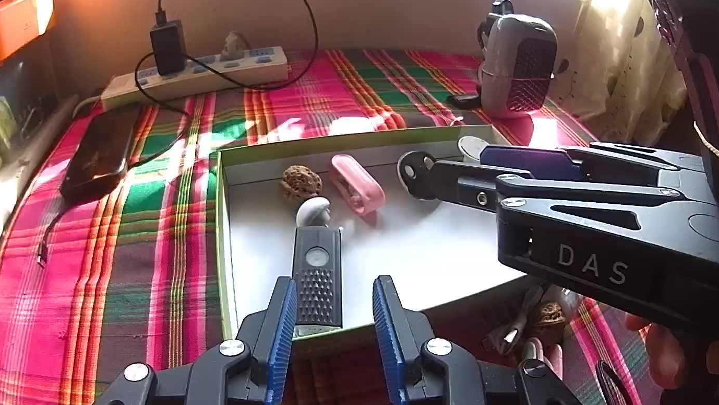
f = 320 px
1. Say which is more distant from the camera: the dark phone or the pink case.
dark phone
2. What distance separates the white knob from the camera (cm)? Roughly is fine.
20
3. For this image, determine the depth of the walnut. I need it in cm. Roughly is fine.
21
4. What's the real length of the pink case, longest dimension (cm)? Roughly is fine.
5
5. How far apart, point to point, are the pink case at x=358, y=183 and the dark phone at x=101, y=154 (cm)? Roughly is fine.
25
